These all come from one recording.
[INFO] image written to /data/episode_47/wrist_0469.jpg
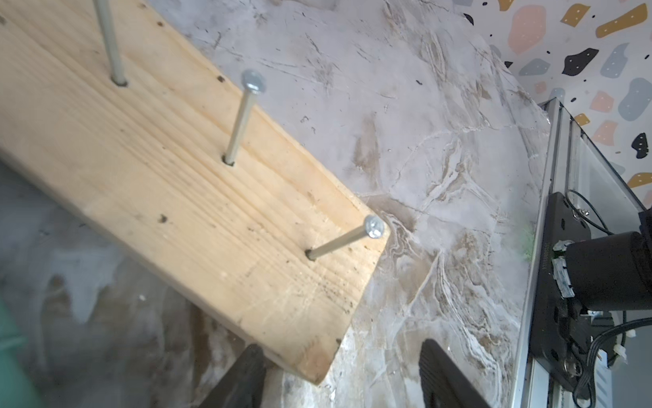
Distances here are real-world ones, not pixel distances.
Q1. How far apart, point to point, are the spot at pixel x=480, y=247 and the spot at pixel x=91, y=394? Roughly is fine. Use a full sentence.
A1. The actual distance between the spot at pixel x=480, y=247 and the spot at pixel x=91, y=394 is close to 0.26m.

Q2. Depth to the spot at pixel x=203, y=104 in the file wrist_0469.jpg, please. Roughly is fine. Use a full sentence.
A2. The camera sees the spot at pixel x=203, y=104 in the file wrist_0469.jpg at a depth of 0.12m.

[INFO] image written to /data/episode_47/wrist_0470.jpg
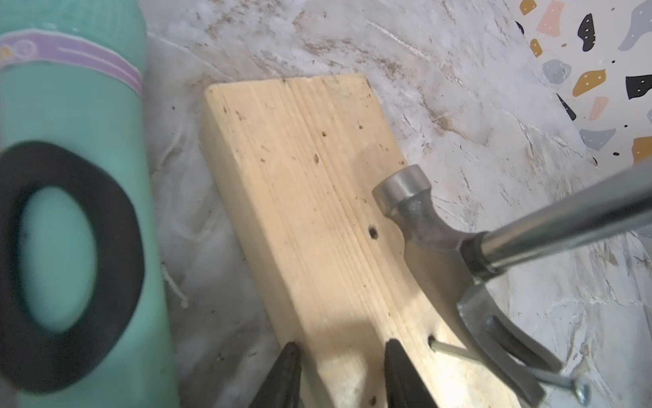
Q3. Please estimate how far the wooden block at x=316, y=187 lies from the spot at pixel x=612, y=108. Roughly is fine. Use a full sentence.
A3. A string stretched from the wooden block at x=316, y=187 to the spot at pixel x=612, y=108 would measure 0.49m.

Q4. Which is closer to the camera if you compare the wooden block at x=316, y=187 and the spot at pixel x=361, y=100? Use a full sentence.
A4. In the comparison between the wooden block at x=316, y=187 and the spot at pixel x=361, y=100, the closer to the camera is the wooden block at x=316, y=187.

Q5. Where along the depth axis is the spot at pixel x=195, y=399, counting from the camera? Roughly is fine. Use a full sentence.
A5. The spot at pixel x=195, y=399 is at a depth of 0.10m.

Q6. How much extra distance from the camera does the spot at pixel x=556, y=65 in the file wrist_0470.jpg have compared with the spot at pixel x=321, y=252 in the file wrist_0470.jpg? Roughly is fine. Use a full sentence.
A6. The difference in camera distance, the spot at pixel x=556, y=65 in the file wrist_0470.jpg minus the spot at pixel x=321, y=252 in the file wrist_0470.jpg, is 0.29m.

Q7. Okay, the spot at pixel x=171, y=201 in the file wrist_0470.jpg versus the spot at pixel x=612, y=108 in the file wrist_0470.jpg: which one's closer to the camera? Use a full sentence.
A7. Of the two, the spot at pixel x=171, y=201 in the file wrist_0470.jpg and the spot at pixel x=612, y=108 in the file wrist_0470.jpg, the one nearest the camera is the spot at pixel x=171, y=201 in the file wrist_0470.jpg.

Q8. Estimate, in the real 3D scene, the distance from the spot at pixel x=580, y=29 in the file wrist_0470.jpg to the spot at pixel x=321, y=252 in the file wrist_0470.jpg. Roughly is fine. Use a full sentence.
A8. A string stretched from the spot at pixel x=580, y=29 in the file wrist_0470.jpg to the spot at pixel x=321, y=252 in the file wrist_0470.jpg would measure 0.51m.

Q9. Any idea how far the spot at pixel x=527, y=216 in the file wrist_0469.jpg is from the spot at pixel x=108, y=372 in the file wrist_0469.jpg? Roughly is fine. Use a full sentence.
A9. The actual distance between the spot at pixel x=527, y=216 in the file wrist_0469.jpg and the spot at pixel x=108, y=372 in the file wrist_0469.jpg is close to 0.35m.

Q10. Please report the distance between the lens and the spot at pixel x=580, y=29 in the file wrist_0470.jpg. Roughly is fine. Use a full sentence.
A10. Seen from the camera, the spot at pixel x=580, y=29 in the file wrist_0470.jpg lies at a depth of 0.36m.

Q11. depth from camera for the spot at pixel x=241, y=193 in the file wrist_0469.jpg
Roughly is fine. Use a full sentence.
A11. The spot at pixel x=241, y=193 in the file wrist_0469.jpg lies at roughly 0.11m from the camera.

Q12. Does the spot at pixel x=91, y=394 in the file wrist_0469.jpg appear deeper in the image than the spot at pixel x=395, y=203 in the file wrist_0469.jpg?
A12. No

